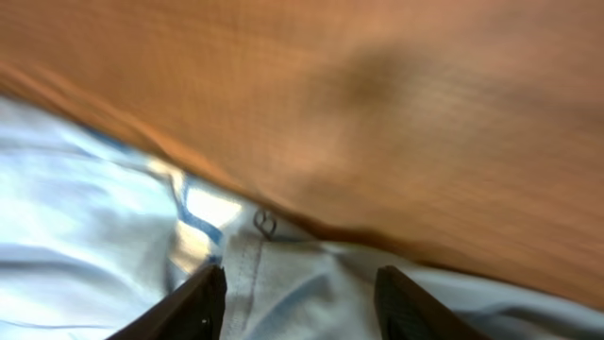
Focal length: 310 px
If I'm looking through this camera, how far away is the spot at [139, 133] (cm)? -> The depth is 17.0 centimetres.
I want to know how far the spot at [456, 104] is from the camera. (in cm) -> The camera is 13.4 centimetres from the spot at [456, 104].
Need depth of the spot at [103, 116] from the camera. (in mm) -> Around 173 millimetres.
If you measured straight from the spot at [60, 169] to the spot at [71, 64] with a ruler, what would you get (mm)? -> Around 59 millimetres.
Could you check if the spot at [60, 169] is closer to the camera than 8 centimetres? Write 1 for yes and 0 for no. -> 0
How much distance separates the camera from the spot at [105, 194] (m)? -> The depth is 0.170 metres.
